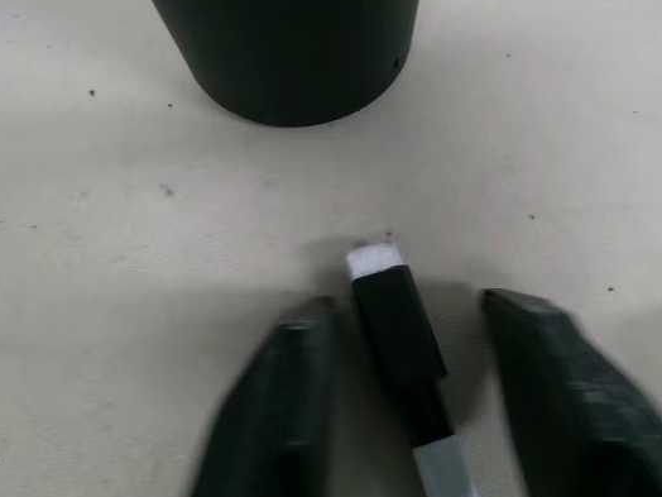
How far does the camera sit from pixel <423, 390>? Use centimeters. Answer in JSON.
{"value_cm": 9.2}

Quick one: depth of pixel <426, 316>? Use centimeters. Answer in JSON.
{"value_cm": 9.6}

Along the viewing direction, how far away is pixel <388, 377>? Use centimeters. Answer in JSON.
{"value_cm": 9.1}

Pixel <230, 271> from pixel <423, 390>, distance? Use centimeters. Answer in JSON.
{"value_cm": 4.9}

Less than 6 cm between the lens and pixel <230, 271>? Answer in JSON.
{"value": false}

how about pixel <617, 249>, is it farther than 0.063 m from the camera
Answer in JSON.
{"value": true}

